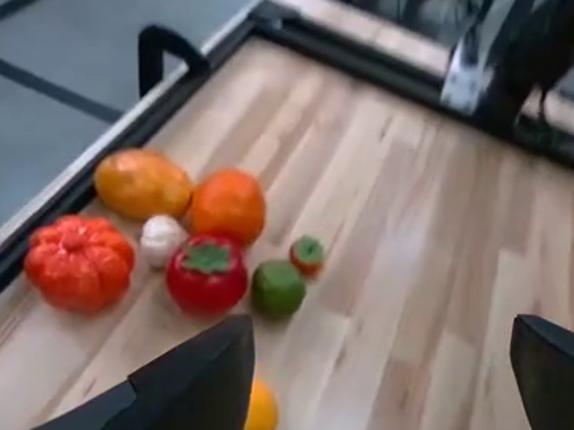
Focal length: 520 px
1. If you want to line up with the tomato located at (x=208, y=272), is it a left or a right move?
Left.
2. Is the orange pumpkin located at (x=80, y=261) to your left, gripper-wise? Return a boolean.
True
3. how far forward must the claw go to be level with the orange pumpkin located at (x=80, y=261)
~0.269m.
